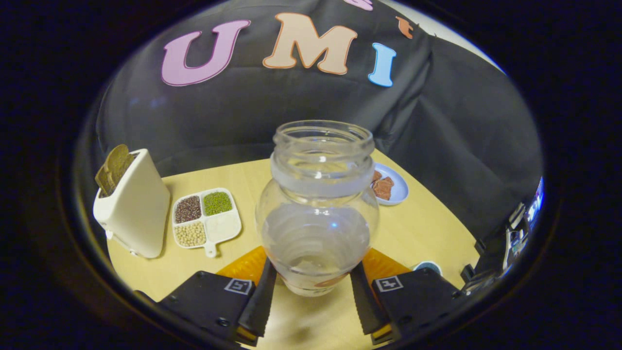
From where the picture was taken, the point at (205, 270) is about 18.3 cm away.
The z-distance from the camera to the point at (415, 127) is 87.6 cm.
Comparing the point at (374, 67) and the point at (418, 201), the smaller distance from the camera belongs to the point at (418, 201).
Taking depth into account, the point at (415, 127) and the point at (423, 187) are 63.5 cm apart.
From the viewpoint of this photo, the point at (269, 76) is 40.4 cm away.
